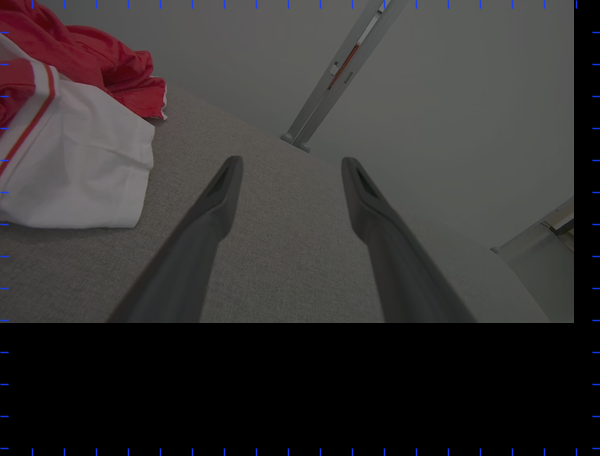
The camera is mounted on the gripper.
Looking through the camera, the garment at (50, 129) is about 169 mm away.
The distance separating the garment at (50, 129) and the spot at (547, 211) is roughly 1390 mm.
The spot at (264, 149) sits 409 mm from the camera.
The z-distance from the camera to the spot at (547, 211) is 912 mm.
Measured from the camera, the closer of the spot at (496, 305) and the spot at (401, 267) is the spot at (401, 267).
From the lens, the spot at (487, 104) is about 714 mm away.
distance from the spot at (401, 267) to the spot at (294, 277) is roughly 211 mm
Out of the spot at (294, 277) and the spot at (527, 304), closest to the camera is the spot at (294, 277).
